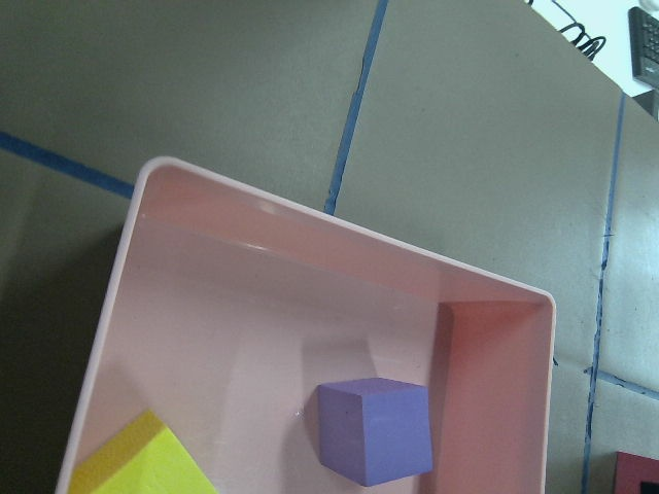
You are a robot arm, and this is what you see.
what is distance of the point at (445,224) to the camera approximately 471 millimeters
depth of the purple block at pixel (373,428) approximately 327 millimeters
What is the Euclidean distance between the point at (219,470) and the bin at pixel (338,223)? approximately 193 millimeters
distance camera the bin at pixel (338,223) approximately 282 millimeters
